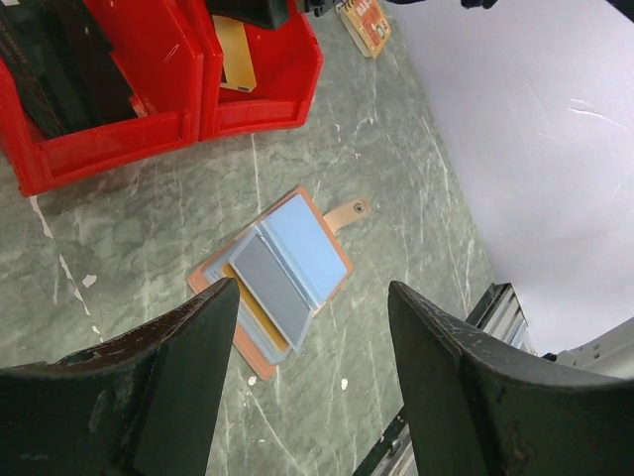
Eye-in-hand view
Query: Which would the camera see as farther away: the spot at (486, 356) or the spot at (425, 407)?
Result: spot at (425, 407)
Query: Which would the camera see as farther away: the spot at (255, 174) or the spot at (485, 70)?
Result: spot at (485, 70)
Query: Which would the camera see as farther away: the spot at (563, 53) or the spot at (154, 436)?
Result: spot at (563, 53)
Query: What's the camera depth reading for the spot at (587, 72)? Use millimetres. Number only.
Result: 547
